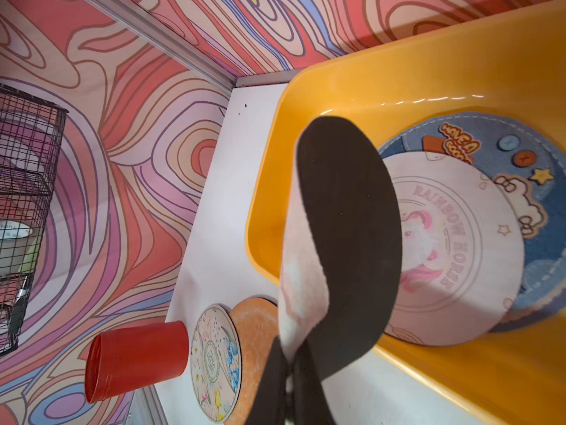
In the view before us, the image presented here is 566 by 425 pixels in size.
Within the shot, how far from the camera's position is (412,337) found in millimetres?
193

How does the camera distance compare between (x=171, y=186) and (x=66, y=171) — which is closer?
(x=66, y=171)

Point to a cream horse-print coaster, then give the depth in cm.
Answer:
(453,250), 19.6 cm

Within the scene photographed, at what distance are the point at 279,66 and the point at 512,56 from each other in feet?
1.230

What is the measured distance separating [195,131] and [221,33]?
23.2 centimetres

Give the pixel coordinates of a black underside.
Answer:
(346,228)

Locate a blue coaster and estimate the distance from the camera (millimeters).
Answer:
(552, 206), 167 millimeters

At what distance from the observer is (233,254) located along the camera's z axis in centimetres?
46.4

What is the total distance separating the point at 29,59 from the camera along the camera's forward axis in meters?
0.416

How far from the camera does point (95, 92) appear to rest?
1.572 ft

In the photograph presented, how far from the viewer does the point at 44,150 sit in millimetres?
444

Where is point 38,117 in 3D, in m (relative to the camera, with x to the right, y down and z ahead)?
(-0.418, -0.153, 0.430)

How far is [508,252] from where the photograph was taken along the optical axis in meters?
0.174

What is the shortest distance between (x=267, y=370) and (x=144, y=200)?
609 millimetres

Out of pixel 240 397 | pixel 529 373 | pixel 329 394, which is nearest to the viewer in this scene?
pixel 529 373

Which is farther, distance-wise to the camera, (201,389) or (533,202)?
(201,389)

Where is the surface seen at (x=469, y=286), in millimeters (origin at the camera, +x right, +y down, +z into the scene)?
(151, 56, 184)

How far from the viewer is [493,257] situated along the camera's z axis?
0.179m

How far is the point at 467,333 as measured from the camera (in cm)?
17.7

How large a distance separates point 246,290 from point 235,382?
0.133 m
